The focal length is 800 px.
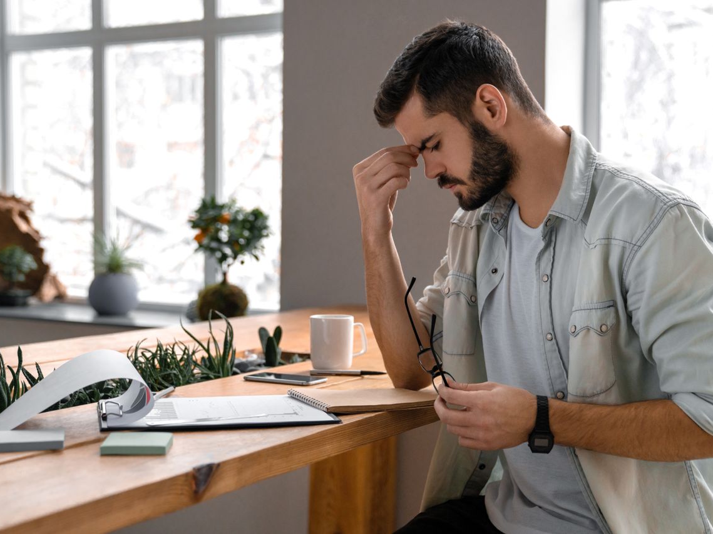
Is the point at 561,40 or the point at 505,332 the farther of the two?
the point at 561,40

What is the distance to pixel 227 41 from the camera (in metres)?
3.93

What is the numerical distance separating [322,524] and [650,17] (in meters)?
2.07

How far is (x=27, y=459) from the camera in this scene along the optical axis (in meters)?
1.00

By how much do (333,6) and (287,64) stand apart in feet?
1.00

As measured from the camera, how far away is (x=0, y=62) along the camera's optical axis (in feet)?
15.0

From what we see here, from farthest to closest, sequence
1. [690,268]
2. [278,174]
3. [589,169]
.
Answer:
[278,174] → [589,169] → [690,268]

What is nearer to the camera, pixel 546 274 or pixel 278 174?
pixel 546 274

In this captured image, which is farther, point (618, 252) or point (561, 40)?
point (561, 40)

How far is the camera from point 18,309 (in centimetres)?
405

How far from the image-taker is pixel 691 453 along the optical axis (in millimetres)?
1183

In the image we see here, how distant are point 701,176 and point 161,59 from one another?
106 inches

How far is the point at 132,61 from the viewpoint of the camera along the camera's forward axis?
4.21 metres

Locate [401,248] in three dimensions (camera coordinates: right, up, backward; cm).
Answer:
(17, 7, -296)

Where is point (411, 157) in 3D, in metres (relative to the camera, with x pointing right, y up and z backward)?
(0.11, 0.22, -1.60)

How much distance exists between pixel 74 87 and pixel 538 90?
9.15ft

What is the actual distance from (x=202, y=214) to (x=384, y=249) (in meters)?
1.89

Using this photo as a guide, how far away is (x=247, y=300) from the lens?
10.8 feet

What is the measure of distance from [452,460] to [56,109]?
11.9 feet

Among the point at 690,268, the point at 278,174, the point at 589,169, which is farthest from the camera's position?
the point at 278,174

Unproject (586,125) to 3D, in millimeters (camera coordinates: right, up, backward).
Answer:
(850, 522, -2983)

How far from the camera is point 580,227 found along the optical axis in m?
1.38

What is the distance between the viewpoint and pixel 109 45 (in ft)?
13.8
